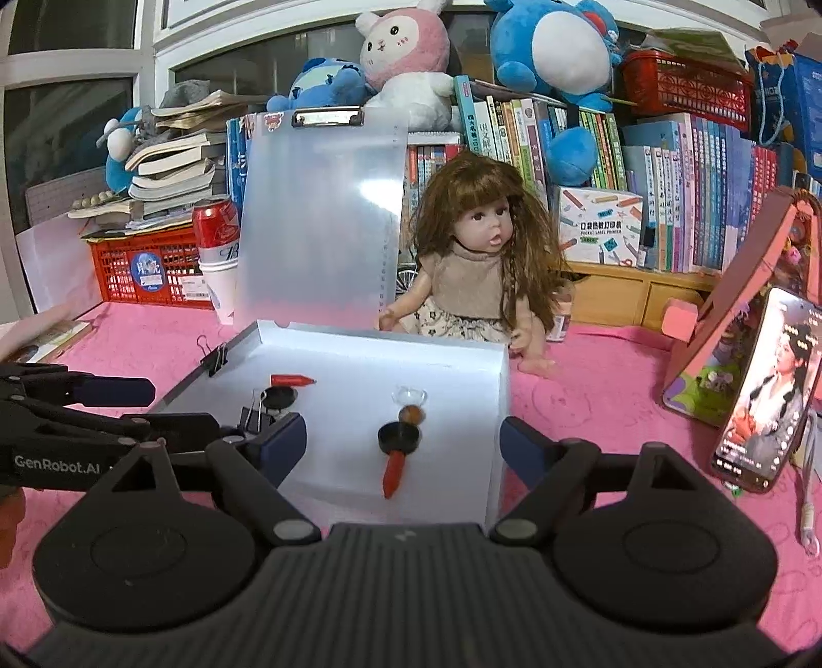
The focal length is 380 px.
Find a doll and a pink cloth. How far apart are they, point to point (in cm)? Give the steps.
Doll: at (486, 242), depth: about 39.1 cm
Pink cloth: at (600, 395), depth: about 35.9 cm
Gap across the image: about 19.9 cm
Depth gap = 39.1 - 35.9 = 3.2 cm
Distance = sqrt(gap across the image^2 + depth gap^2) = sqrt(19.9^2 + 3.2^2) = 20.2 cm
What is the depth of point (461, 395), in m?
0.363
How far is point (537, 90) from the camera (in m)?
0.440
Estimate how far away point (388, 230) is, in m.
0.467
